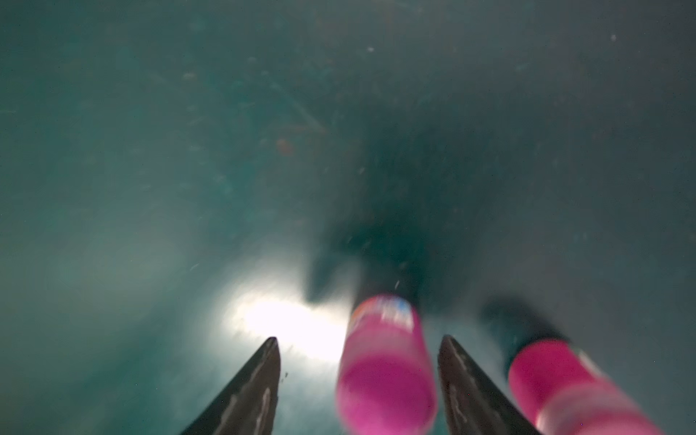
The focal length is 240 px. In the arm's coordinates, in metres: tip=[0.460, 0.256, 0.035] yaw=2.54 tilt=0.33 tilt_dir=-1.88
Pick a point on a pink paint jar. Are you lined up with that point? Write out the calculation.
Pink paint jar: pixel (385, 361)
Going straight down, the gripper lands at: (356, 351)
Error right in the picture ≈ 0.010 m
Error up in the picture ≈ 0.010 m, ignoring height (the point only appears below the landing spot because of the viewpoint)
Picture right, in the arm's axes = (cos(yaw), sin(yaw)) = (cos(2.54), sin(2.54)) = (-0.824, 0.566)
Picture up, in the arm's axes = (-sin(yaw), cos(yaw)) = (-0.566, -0.824)
Move = error right × picture right + error up × picture up = 0.010 × (-0.824, 0.566) + 0.010 × (-0.566, -0.824) = (-0.014, -0.003) m
Goal = tip + move = (0.460, 0.256) + (-0.014, -0.003) = (0.446, 0.253) m
Distance to move = √((-0.014)² + (-0.003)²) = 0.014 m
Lined up (within 0.02 m)? 0.014 < 0.02, so yes
